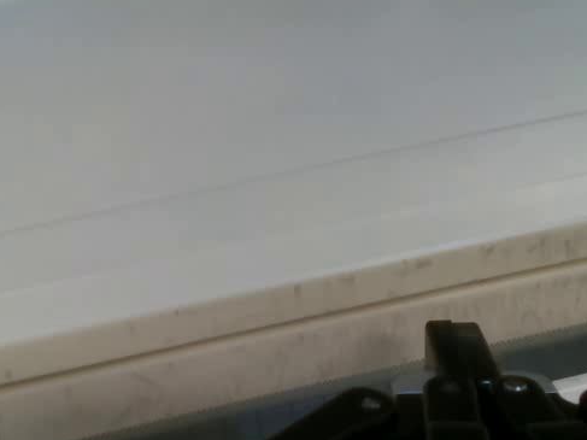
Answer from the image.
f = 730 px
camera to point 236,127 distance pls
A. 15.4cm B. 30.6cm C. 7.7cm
B
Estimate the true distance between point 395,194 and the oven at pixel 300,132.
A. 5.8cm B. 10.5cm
A
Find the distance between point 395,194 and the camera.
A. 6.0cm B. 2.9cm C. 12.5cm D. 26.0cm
D
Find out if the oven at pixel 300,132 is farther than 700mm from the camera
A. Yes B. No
B
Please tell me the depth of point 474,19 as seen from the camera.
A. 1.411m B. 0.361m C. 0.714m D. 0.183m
B
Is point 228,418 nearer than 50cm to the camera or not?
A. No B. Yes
B
